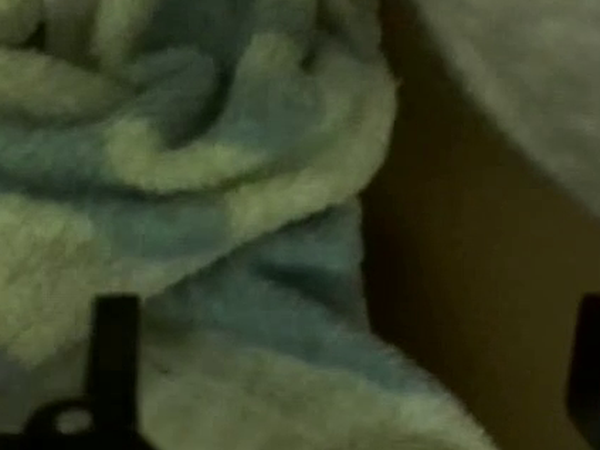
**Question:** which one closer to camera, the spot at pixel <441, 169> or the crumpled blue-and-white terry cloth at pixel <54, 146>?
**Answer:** the crumpled blue-and-white terry cloth at pixel <54, 146>

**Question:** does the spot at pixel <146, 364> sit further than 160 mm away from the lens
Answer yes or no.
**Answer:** yes

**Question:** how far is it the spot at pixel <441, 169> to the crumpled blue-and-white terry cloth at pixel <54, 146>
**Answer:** 8.5 cm

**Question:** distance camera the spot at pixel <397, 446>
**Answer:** 19.7 cm

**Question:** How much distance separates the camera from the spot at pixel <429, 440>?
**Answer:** 19.7 cm

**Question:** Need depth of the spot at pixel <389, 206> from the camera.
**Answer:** 22.3 cm

